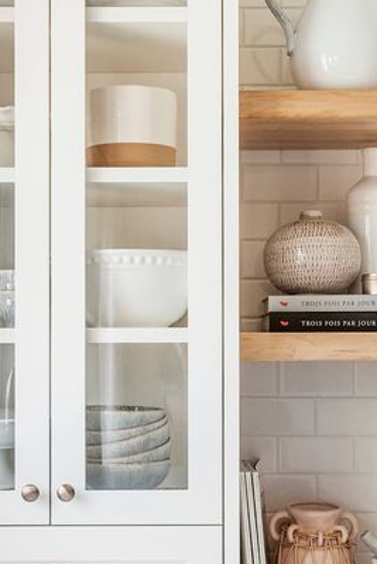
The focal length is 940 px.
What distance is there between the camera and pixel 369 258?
73.6 inches

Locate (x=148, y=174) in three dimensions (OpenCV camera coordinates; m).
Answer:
(-0.07, -0.19, 1.69)

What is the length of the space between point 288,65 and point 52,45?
57 cm

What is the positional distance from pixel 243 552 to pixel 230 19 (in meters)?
1.01

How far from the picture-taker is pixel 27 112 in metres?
1.68

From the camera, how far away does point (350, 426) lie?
2.02m

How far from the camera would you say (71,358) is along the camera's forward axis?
166cm

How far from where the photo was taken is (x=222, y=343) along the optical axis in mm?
1671

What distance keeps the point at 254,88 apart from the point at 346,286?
0.51m

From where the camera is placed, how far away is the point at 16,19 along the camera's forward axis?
1695mm

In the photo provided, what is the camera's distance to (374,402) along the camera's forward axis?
79.5 inches

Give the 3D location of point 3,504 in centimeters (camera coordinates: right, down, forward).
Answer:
(-33, 40, 166)

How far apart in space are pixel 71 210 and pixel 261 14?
70 centimetres

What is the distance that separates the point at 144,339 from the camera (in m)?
1.68

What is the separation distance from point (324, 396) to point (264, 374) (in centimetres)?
14

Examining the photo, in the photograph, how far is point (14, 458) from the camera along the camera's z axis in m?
1.66

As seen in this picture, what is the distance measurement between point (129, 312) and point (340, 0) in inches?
28.4

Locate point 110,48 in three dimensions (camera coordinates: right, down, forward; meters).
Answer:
(-0.14, -0.42, 1.71)
